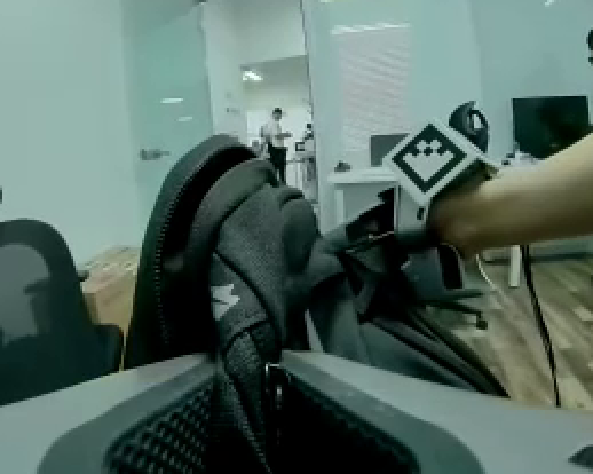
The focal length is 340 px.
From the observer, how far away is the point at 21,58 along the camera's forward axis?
130.7 cm

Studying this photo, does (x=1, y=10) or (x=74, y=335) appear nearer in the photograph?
(x=74, y=335)

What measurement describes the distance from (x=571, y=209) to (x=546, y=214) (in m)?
0.021

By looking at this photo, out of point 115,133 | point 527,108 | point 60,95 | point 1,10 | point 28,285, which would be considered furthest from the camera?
point 527,108

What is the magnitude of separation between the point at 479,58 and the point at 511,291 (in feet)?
6.167

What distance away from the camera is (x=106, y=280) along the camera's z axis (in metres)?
1.640

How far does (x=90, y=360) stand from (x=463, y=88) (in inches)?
124.79

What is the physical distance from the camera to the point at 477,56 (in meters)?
2.563

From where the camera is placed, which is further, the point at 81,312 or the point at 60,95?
the point at 60,95

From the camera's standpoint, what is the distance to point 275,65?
10.721 feet

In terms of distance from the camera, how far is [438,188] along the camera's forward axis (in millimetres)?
294

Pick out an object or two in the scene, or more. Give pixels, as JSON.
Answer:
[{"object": "bag", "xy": [223, 234]}]

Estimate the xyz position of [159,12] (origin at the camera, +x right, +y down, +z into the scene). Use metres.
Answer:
(-1.121, -1.866, 2.366)

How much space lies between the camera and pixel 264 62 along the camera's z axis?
10.362 feet

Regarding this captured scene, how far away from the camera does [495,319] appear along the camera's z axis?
2.009m

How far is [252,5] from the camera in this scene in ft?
9.571

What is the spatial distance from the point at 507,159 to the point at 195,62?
2818 millimetres

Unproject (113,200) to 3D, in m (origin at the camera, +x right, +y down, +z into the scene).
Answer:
(-1.235, -0.227, 2.134)
